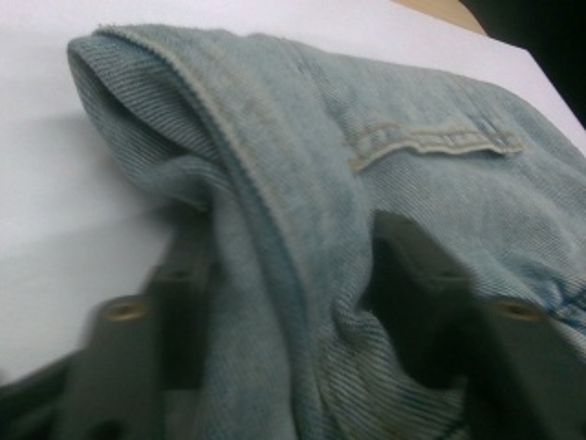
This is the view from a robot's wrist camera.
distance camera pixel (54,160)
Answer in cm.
9.6cm
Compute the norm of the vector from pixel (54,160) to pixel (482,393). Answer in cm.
10.6cm
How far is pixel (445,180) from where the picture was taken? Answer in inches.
5.2in
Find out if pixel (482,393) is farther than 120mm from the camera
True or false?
false
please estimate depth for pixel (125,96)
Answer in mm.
78mm
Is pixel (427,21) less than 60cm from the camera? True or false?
true
